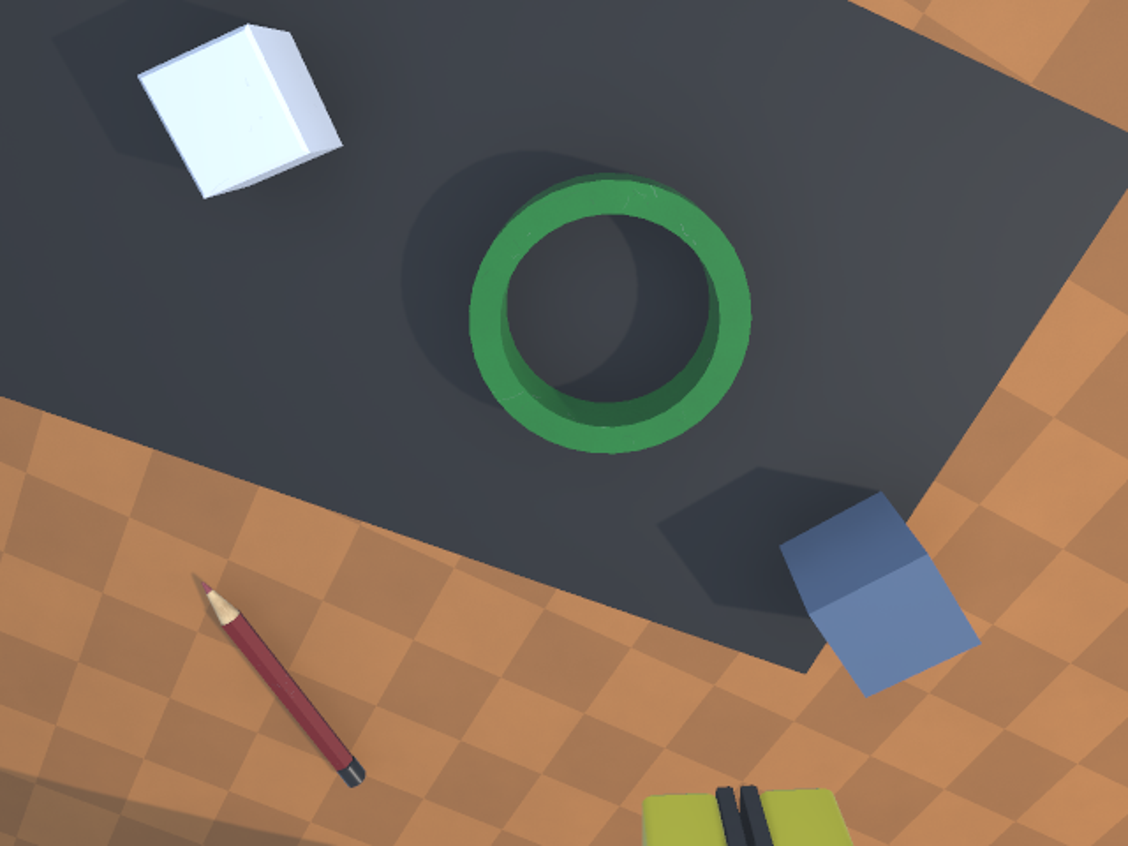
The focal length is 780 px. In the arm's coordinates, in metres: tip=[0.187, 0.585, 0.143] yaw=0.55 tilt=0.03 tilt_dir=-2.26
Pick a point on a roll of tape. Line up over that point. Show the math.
Roll of tape: at (637, 413)
Where the gripper would land: (630, 315)
Gap right in the image ≈ 0.002 m
Gap up in the image ≈ -0.034 m
Image right, in the arm's axes = (cos(yaw), sin(yaw)) = (cos(0.55), sin(0.55)) = (0.853, 0.523)
Image up, in the arm's axes = (-sin(yaw), cos(yaw)) = (-0.523, 0.853)
Move = gap right × image right + gap up × image up = 0.002 × (0.853, 0.523) + (-0.034) × (-0.523, 0.853) = (0.019, -0.028) m
Target = tip + move = (0.187, 0.585) + (0.019, -0.028) = (0.206, 0.557) m
Distance to move = √(0.019² + (-0.028)²) = 0.034 m
Lined up to begin with (within 0.02 m)? 0.034 ≥ 0.02, so no
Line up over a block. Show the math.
Block: at (240, 108)
Where the gripper would land: (630, 315)
Gap right in the image ≈ -0.116 m
Gap up in the image ≈ 0.079 m
Image right, in the arm's axes = (cos(yaw), sin(yaw)) = (cos(0.55), sin(0.55)) = (0.853, 0.523)
Image up, in the arm's axes = (-sin(yaw), cos(yaw)) = (-0.523, 0.853)
Move = gap right × image right + gap up × image up = -0.116 × (0.853, 0.523) + 0.079 × (-0.523, 0.853) = (-0.140, 0.007) m
Target = tip + move = (0.187, 0.585) + (-0.140, 0.007) = (0.047, 0.592) m
Distance to move = √((-0.140)² + 0.007²) = 0.140 m
Lined up to begin with (within 0.02 m)? 0.140 ≥ 0.02, so no
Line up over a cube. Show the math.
Cube: at (876, 596)
Where the gripper would land: (630, 315)
Gap right in the image ≈ 0.086 m
Gap up in the image ≈ -0.096 m
Image right, in the arm's axes = (cos(yaw), sin(yaw)) = (cos(0.55), sin(0.55)) = (0.853, 0.523)
Image up, in the arm's axes = (-sin(yaw), cos(yaw)) = (-0.523, 0.853)
Move = gap right × image right + gap up × image up = 0.086 × (0.853, 0.523) + (-0.096) × (-0.523, 0.853) = (0.124, -0.037) m
Target = tip + move = (0.187, 0.585) + (0.124, -0.037) = (0.311, 0.548) m
Distance to move = √(0.124² + (-0.037)²) = 0.129 m
Lined up to begin with (within 0.02 m)? 0.129 ≥ 0.02, so no
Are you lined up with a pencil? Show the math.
Pencil: at (286, 690)
Where the gripper would land: (630, 315)
Gap right in the image ≈ -0.160 m
Gap up in the image ≈ -0.166 m
Image right, in the arm's axes = (cos(yaw), sin(yaw)) = (cos(0.55), sin(0.55)) = (0.853, 0.523)
Image up, in the arm's axes = (-sin(yaw), cos(yaw)) = (-0.523, 0.853)
Move = gap right × image right + gap up × image up = -0.160 × (0.853, 0.523) + (-0.166) × (-0.523, 0.853) = (-0.050, -0.225) m
Target = tip + move = (0.187, 0.585) + (-0.050, -0.225) = (0.137, 0.360) m
Distance to move = √((-0.050)² + (-0.225)²) = 0.230 m
Lined up (within 0.02 m)? 0.230 ≥ 0.02, so no
